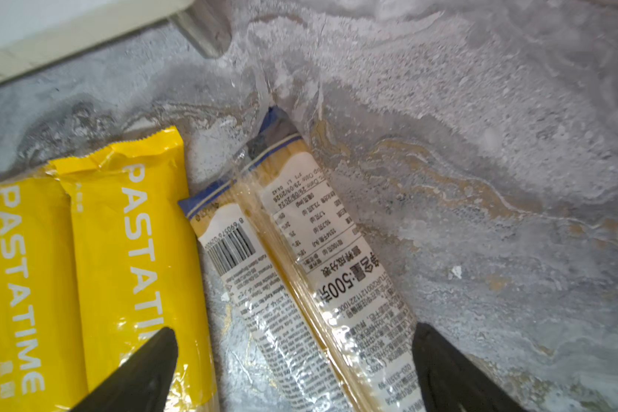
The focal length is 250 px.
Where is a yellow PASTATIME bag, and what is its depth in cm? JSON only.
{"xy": [124, 185], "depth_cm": 15.5}
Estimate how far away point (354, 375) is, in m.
0.12
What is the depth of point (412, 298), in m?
0.15
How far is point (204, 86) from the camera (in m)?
0.17
